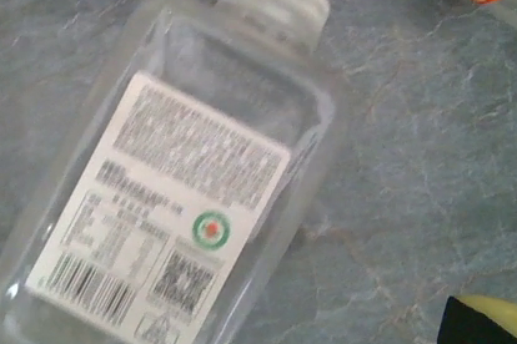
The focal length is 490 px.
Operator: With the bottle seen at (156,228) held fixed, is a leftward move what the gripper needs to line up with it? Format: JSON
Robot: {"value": true}
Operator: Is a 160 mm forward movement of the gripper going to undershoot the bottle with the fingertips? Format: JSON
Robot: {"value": false}
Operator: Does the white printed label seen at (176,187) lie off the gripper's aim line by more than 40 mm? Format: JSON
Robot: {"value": false}
